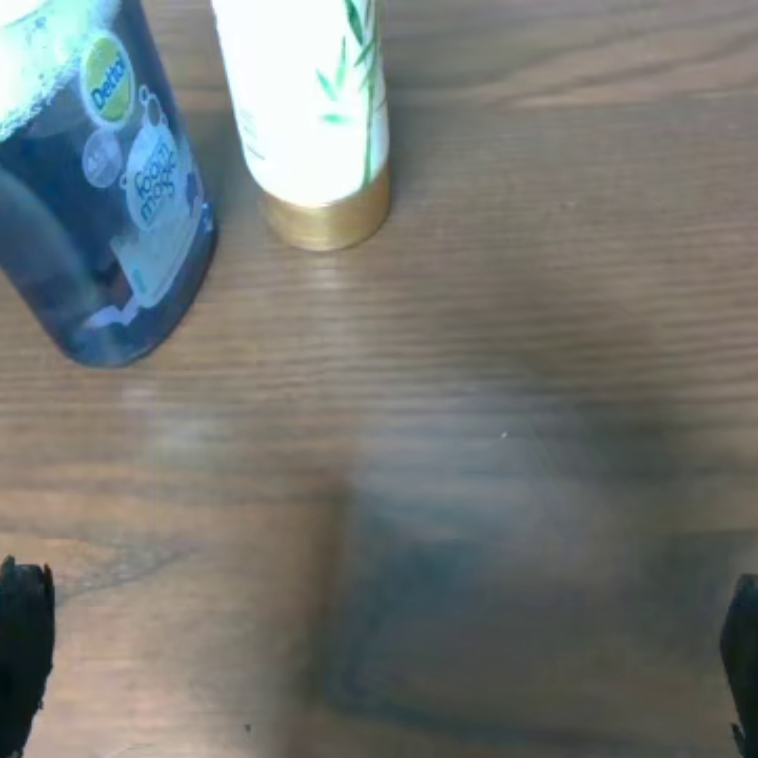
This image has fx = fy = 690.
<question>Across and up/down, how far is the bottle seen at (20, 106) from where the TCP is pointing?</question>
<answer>Translate 8.2 cm left and 6.3 cm up.</answer>
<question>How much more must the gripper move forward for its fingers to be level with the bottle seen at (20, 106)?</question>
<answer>Approximately 9.0 cm.</answer>
